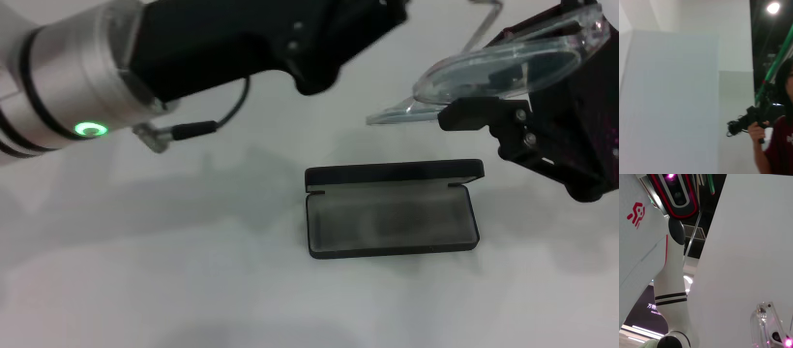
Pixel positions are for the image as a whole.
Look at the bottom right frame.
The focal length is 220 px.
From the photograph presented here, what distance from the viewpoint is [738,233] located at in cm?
88.8

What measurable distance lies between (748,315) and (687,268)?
3097 millimetres

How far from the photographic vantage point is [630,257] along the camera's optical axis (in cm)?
29.8

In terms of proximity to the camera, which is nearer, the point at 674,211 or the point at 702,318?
the point at 674,211

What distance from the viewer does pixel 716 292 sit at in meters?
0.825

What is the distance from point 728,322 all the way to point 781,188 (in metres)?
0.588

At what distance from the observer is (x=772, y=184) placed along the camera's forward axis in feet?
3.044

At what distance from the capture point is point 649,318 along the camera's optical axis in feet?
13.417

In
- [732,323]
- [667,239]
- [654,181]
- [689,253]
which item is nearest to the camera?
[654,181]

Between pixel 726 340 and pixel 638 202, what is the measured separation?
2.020 feet

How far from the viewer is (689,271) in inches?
149.25

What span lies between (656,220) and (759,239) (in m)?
0.596

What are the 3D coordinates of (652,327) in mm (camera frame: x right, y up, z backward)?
(-963, -1201, -4006)

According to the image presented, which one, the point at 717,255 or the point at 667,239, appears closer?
the point at 667,239

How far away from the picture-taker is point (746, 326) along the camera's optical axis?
0.759 m

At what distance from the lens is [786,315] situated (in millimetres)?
745

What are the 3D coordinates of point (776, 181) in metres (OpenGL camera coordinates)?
(0.300, 0.337, -0.927)

